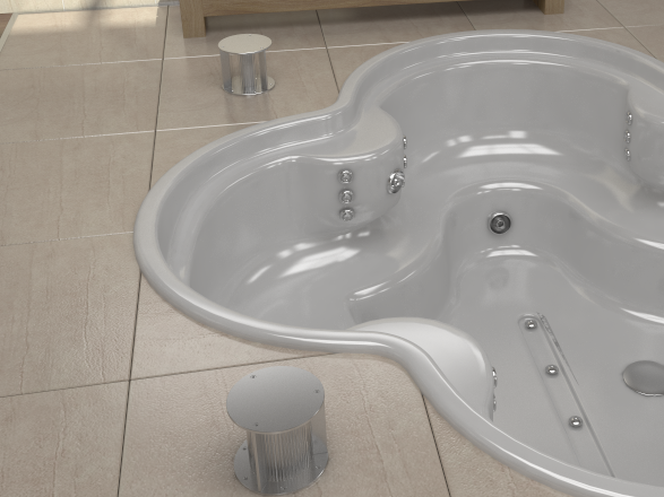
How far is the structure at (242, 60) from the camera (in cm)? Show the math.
Edges: (247, 33), (247, 95)
Physical span ≈ 17.8 cm
Apparent span = 95 - 33 = 62 px
Focal length ≈ 1000 px
Depth = focal length × physical span / apparent span = 1000 × 17.8 / 62 = 287.1 cm
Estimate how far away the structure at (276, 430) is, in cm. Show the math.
Edges: (276, 366), (276, 494)
Physical span ≈ 20.1 cm
Apparent span = 494 - 366 = 128 px
Depth = focal length × physical span / apparent span = 1000 × 20.1 / 128 = 157.0 cm
